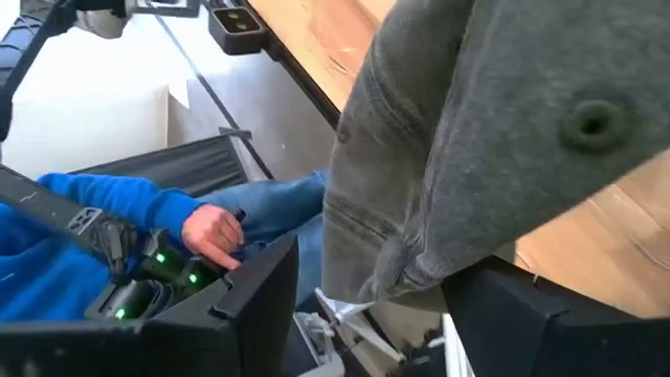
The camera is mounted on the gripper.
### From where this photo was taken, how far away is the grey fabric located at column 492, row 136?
7.1 centimeters

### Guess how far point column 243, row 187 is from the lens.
92.7 centimeters

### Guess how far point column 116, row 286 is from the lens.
37.5 centimeters

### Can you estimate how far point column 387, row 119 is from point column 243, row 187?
85.4 centimeters

